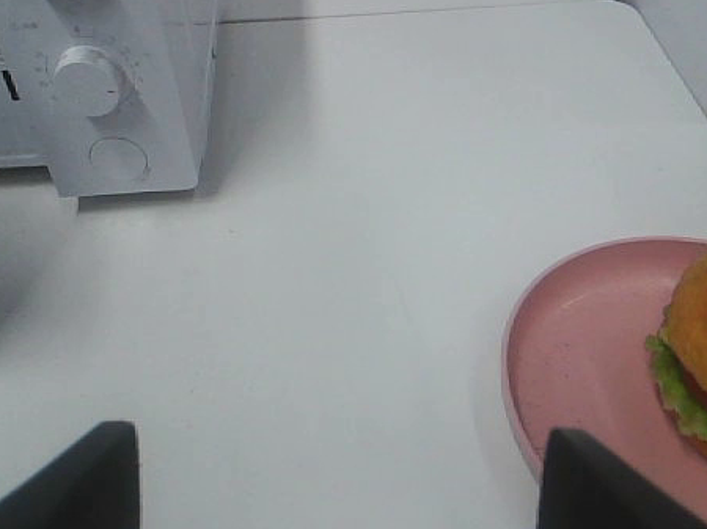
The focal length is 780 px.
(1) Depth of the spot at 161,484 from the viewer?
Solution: About 0.385 m.
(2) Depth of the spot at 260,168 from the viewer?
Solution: About 0.543 m.
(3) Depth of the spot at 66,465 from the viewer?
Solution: About 0.099 m.
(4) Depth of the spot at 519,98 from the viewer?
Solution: About 0.583 m.
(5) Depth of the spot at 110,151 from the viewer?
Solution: About 0.489 m.
